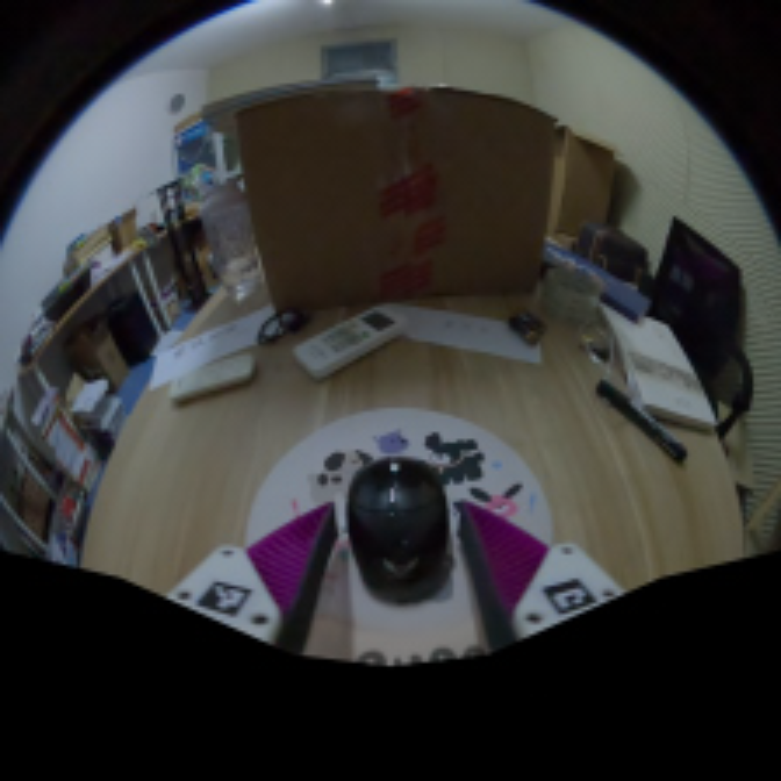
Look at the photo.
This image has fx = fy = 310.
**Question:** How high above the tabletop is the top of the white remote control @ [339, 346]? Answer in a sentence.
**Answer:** Its top is 23mm up.

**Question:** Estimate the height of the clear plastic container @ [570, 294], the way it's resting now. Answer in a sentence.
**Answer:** It stands 50mm high.

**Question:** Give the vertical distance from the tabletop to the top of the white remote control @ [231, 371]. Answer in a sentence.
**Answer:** It reaches 17mm.

